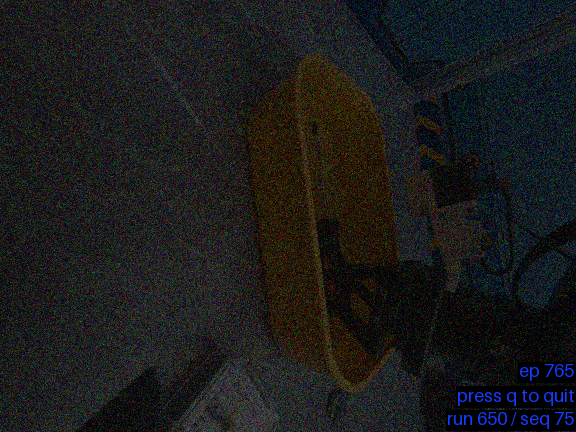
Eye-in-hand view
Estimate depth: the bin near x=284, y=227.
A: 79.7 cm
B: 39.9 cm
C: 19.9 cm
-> C: 19.9 cm
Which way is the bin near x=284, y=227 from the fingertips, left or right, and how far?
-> left: 0.5 cm
